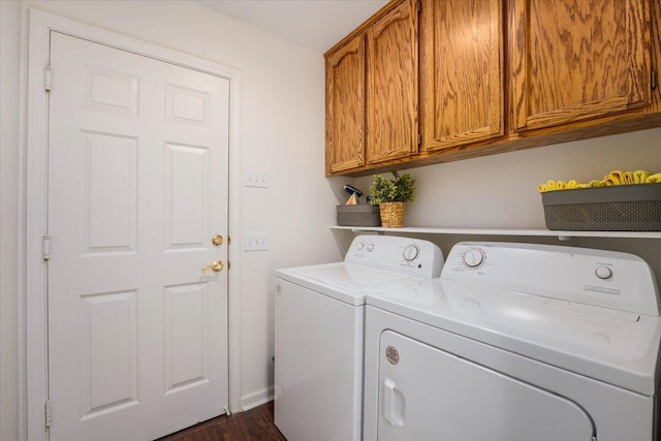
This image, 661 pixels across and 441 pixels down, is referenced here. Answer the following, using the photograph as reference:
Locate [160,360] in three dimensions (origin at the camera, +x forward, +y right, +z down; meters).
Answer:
(1.54, -0.90, 0.74)

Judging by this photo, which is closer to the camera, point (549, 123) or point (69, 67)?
point (549, 123)

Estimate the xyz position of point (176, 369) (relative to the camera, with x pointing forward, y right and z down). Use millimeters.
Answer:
(1589, -842, 811)

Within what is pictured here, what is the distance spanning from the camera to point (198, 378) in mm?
1658

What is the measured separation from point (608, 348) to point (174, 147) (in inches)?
73.5

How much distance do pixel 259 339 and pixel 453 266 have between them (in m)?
1.27

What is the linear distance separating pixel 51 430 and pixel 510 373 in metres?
1.87

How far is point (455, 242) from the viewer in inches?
65.7

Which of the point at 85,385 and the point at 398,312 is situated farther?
the point at 85,385

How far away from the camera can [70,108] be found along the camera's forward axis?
1.33m

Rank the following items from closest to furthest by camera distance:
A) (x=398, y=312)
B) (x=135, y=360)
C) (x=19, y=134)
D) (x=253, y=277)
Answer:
1. (x=398, y=312)
2. (x=19, y=134)
3. (x=135, y=360)
4. (x=253, y=277)

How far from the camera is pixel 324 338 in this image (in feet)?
4.02

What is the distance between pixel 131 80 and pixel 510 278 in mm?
1961

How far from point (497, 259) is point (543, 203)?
276 mm

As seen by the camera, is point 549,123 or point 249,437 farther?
point 249,437

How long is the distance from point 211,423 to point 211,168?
4.78ft

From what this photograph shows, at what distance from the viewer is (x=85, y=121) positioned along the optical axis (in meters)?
1.36

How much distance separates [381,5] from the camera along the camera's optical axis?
163 centimetres

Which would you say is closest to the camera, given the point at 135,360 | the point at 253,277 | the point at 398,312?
the point at 398,312

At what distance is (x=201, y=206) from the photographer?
1.66 metres

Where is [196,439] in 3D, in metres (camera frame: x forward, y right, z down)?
(1.55, -0.71, 1.16)

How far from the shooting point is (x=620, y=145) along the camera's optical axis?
44.7 inches

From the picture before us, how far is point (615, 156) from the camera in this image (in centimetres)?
115
